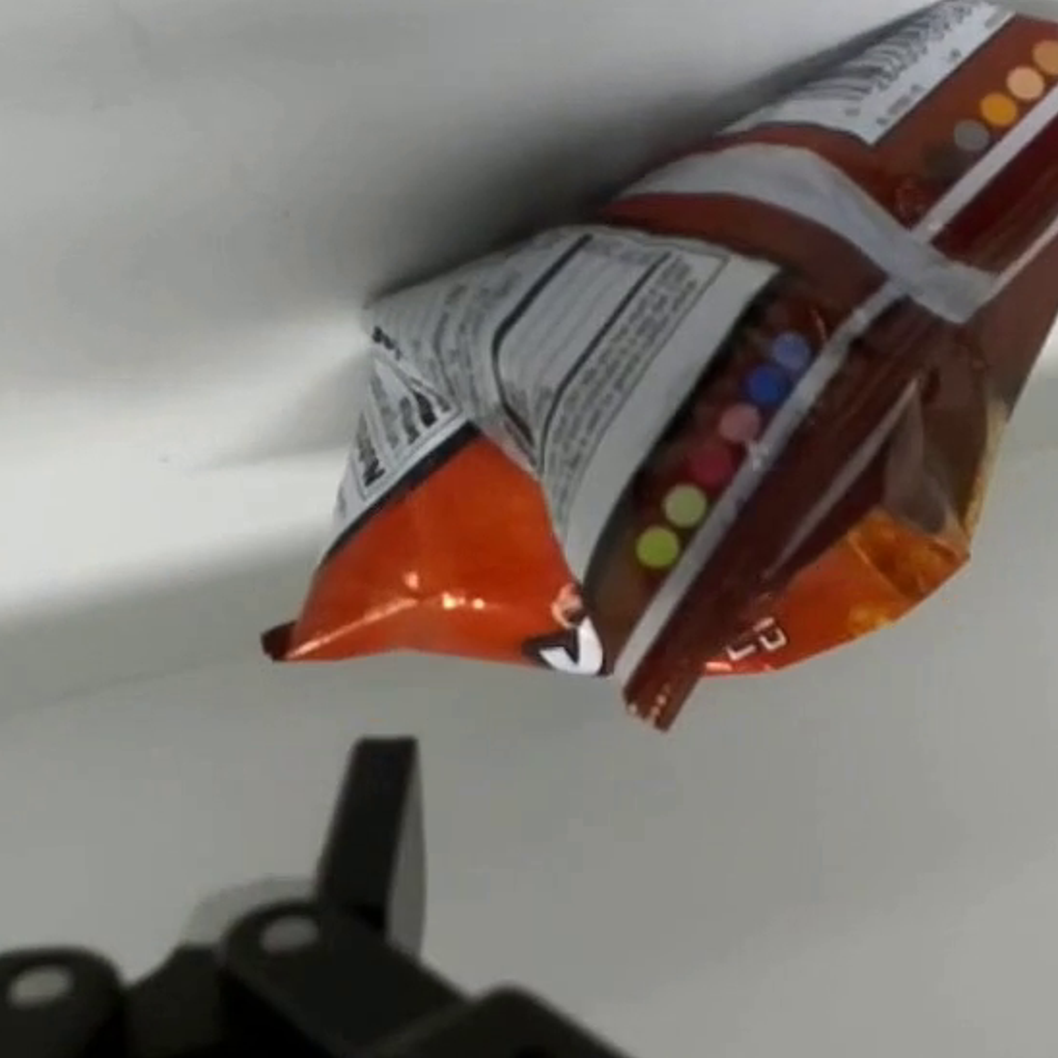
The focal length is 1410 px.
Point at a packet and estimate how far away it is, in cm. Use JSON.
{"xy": [726, 389], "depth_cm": 18.4}
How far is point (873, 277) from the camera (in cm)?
18.8
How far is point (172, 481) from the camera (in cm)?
29.0
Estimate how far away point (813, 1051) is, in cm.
41.5
